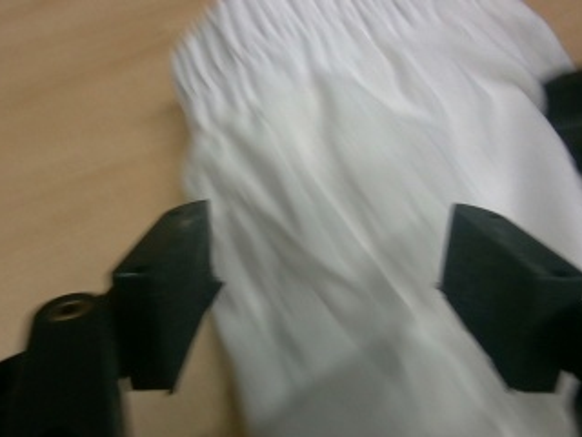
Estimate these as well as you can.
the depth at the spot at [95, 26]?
Close to 218 mm.
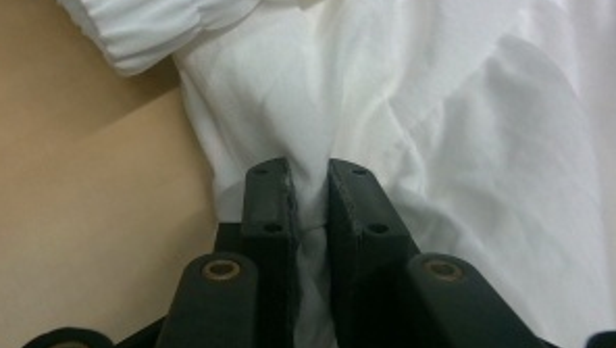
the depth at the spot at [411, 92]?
Close to 142 mm.
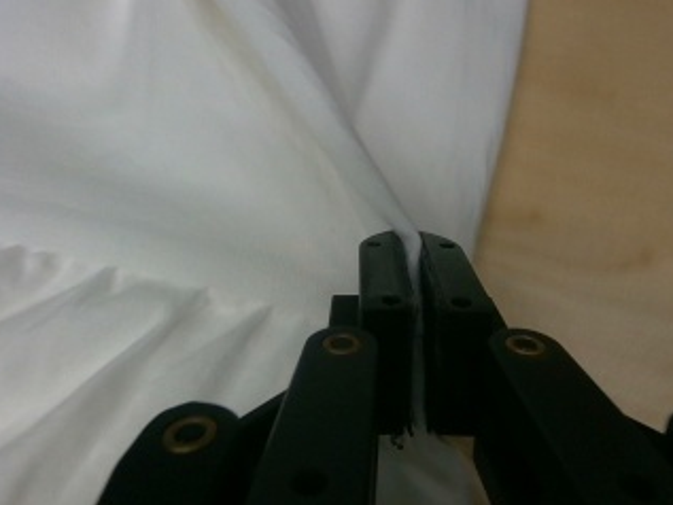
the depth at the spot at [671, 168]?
Close to 145 mm.
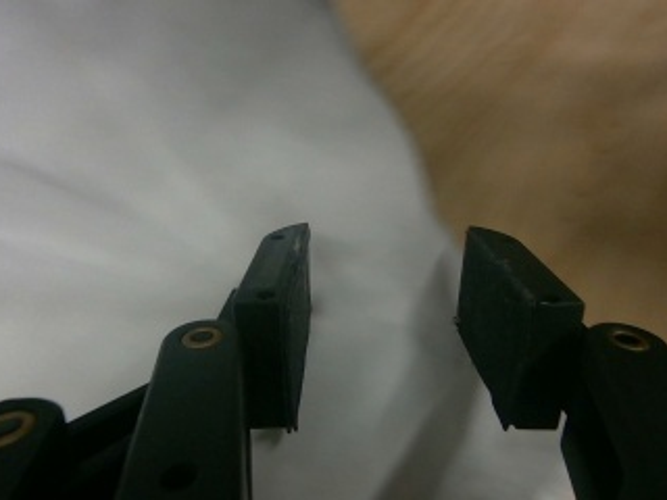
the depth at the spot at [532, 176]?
Close to 179 mm.
